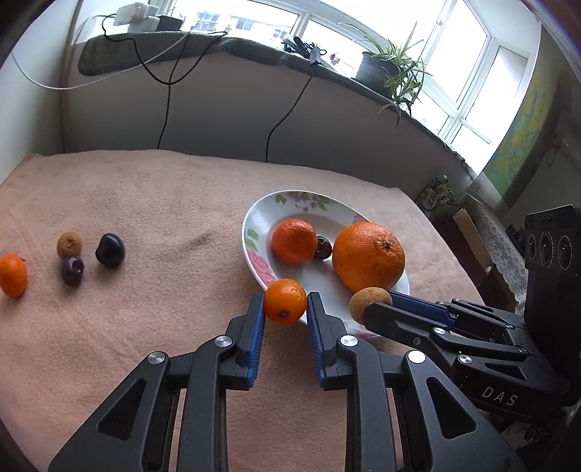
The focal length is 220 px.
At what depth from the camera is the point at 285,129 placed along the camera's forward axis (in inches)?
17.41

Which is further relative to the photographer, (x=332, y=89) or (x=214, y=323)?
(x=332, y=89)

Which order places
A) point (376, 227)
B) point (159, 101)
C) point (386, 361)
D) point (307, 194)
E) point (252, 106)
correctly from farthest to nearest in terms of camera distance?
point (252, 106) > point (159, 101) > point (307, 194) > point (376, 227) > point (386, 361)

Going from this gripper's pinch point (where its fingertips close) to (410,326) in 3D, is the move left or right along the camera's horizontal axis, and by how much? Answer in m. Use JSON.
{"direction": "right", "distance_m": 0.069}

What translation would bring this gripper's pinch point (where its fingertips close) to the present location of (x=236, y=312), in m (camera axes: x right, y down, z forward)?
(-0.037, 0.020, 0.031)

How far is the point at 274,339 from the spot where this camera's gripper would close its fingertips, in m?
0.05

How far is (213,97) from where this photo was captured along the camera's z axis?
1.128 ft

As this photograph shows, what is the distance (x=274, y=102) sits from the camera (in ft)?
1.28

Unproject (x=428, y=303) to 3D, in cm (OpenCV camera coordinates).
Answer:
(9.9, 4.3, 12.9)

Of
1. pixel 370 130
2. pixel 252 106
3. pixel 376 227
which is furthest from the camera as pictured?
pixel 370 130

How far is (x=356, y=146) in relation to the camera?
53.4 cm

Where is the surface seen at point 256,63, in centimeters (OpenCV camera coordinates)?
(-5.6, -33.6, 32.2)

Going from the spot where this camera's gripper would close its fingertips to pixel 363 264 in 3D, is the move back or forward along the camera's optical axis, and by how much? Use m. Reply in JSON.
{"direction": "forward", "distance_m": 0.050}

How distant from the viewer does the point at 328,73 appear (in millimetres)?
371

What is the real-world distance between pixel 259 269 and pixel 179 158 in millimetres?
222

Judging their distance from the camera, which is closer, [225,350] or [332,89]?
[225,350]

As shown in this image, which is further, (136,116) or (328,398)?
(136,116)

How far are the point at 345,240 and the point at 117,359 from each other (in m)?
0.21

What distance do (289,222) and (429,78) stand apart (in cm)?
178.6

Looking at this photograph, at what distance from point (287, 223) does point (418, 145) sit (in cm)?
66.1

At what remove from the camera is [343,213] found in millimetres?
268

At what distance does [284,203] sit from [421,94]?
175.9cm

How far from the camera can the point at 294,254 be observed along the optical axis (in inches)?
7.57

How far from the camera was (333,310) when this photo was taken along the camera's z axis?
18.3cm

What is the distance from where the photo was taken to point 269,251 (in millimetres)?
197

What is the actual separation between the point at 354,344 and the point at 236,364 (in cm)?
4.5

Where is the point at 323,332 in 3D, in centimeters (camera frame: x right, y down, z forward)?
(1.5, 3.7, 8.5)
